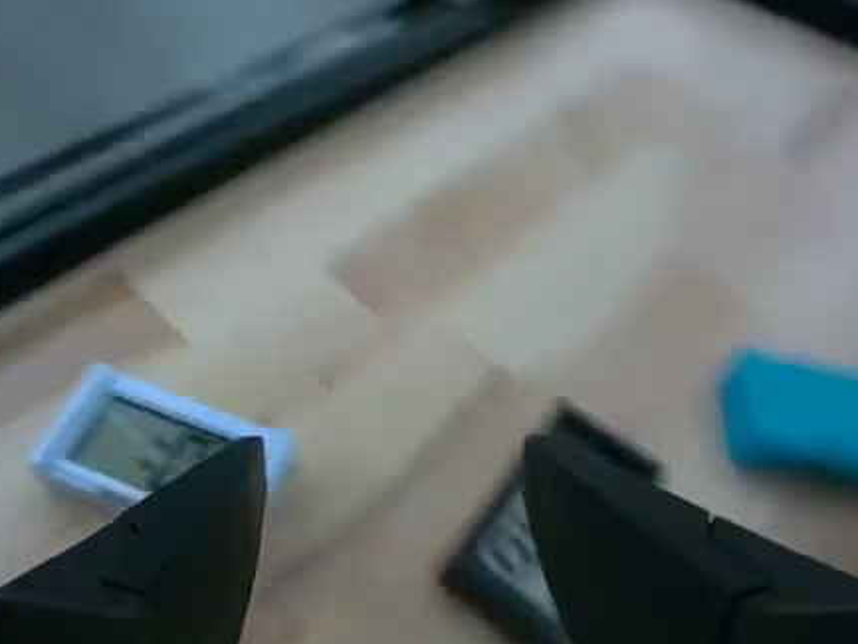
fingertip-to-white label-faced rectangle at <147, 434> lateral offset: left by 62 mm
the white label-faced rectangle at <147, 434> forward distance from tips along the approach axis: 58 mm
